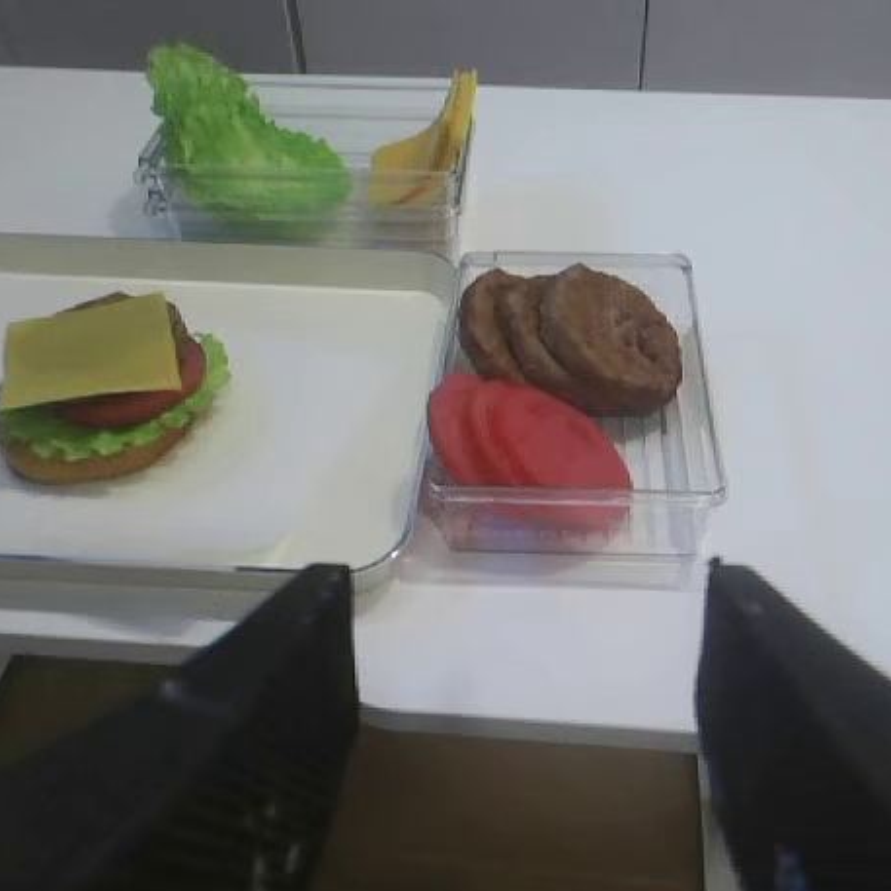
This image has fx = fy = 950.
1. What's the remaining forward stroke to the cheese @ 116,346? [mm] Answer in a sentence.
Depth-wise, along the approach, the cheese @ 116,346 lies in front of the fingers by 374mm.
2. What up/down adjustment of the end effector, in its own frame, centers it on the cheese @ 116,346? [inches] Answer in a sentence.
The gripper's vertical error to the cheese @ 116,346, expressed in its own frame, is 2.7in down.
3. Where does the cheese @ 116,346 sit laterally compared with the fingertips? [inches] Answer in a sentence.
The arm's lateral step to align the jaws with the cheese @ 116,346 is 8.3in left.
